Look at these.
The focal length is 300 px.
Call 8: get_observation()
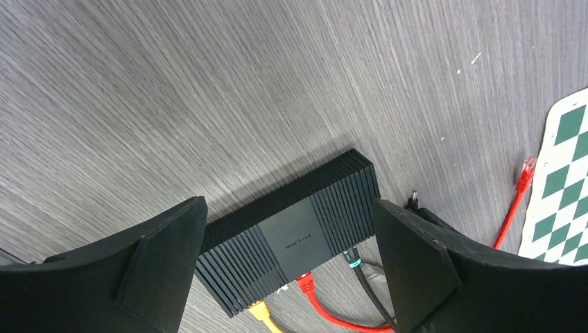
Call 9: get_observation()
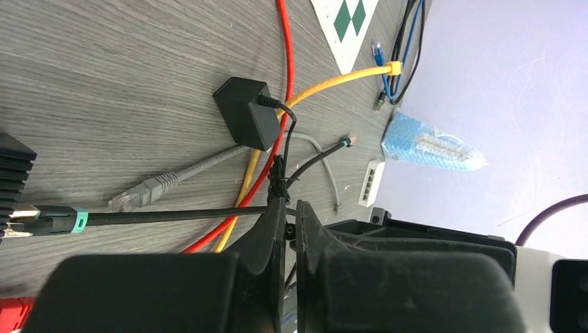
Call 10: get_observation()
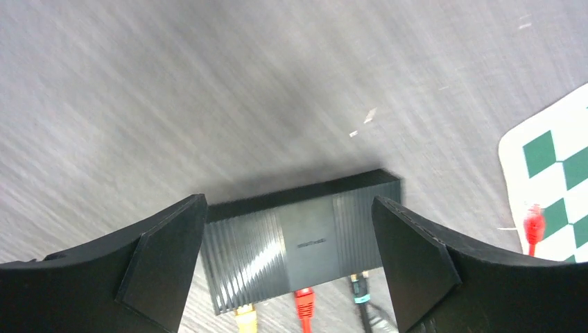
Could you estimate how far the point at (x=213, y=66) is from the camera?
0.183 m.
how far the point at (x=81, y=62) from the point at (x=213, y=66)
Estimated: 0.071 m.
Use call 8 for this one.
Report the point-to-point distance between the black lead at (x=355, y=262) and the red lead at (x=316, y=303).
That's roughly 0.052 m.
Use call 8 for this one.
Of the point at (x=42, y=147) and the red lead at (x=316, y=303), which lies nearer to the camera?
It looks like the point at (x=42, y=147) is nearer.
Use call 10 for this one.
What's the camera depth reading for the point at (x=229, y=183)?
0.202 m, roughly.
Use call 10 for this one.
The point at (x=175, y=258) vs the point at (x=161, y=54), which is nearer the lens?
It's the point at (x=175, y=258).
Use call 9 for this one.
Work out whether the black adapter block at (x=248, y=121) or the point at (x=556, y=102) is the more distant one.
Looks like the point at (x=556, y=102).
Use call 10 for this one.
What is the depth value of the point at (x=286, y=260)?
0.197 m.
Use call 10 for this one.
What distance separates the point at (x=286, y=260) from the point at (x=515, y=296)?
0.154 m
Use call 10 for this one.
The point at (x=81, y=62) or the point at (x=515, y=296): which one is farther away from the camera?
Probably the point at (x=81, y=62).
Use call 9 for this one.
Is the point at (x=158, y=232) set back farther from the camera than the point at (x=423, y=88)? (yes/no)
no
